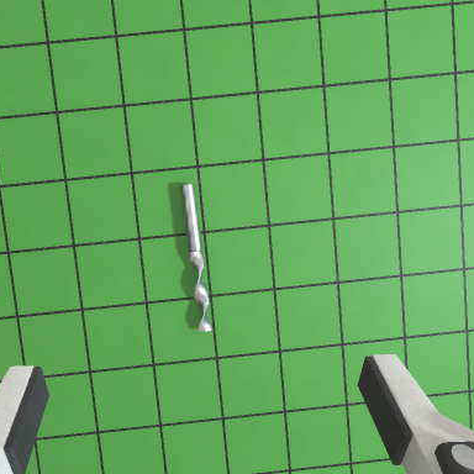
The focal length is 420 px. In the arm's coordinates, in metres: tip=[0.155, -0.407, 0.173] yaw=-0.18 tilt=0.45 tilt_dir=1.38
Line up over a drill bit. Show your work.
Drill bit: pixel (195, 252)
Going straight down, the gripper lands at: (189, 260)
Gap right in the picture: about 0.004 m
Gap up in the picture: about 0.006 m
Picture right, in the arm's axes = (cos(yaw), sin(yaw)) = (cos(-0.18), sin(-0.18)) = (0.984, -0.179)
Picture up, in the arm's axes = (-sin(yaw), cos(yaw)) = (0.179, 0.984)
Move = gap right * picture right + gap up * picture up = 0.004 * (0.984, -0.179) + 0.006 * (0.179, 0.984) = (0.005, 0.005) m
Target = tip + move = (0.155, -0.407) + (0.005, 0.005) = (0.160, -0.402) m
Length of the move = sqrt(0.005^2 + 0.005^2) = 0.007 m
Lined up already (within 0.02 m)? 0.007 < 0.02, so yes
